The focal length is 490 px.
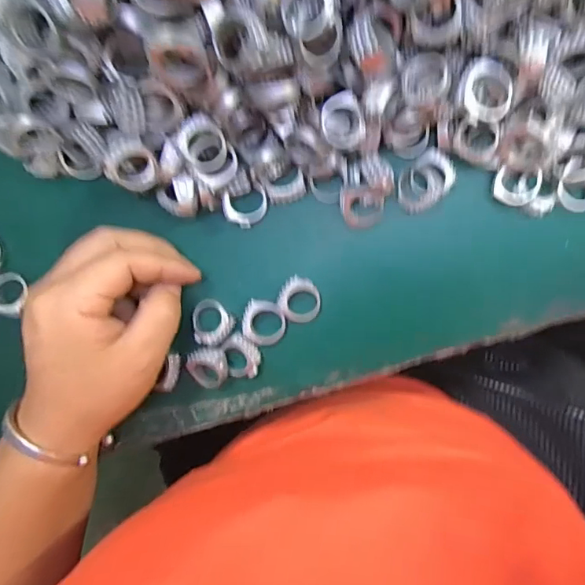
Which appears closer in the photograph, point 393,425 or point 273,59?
point 273,59

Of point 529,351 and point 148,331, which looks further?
point 529,351

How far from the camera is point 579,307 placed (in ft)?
0.846

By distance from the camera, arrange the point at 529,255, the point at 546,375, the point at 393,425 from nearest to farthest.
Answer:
the point at 529,255
the point at 393,425
the point at 546,375

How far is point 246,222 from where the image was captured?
280 mm

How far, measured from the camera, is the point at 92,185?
298 mm

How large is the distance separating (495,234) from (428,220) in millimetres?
39

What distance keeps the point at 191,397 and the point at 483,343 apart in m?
0.176

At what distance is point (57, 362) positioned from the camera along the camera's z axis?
0.795ft

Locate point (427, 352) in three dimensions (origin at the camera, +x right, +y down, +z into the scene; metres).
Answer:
(0.081, 0.035, 0.278)

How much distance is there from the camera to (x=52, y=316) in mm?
233

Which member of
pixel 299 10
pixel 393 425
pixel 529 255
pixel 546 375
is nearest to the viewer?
pixel 299 10

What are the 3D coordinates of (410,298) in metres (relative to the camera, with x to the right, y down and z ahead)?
(0.071, 0.003, 0.280)

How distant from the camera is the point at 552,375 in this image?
1.131 ft

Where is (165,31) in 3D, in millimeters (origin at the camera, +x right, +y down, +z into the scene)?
(-50, -106, 201)

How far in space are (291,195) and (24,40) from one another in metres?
0.136

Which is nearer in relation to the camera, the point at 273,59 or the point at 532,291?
the point at 273,59

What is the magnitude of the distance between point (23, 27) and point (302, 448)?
0.239m

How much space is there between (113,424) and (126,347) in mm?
52

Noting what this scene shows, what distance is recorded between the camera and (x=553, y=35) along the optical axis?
0.215 meters

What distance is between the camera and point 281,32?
8.20 inches

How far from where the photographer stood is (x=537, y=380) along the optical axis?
347 millimetres

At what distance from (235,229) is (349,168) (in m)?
0.074
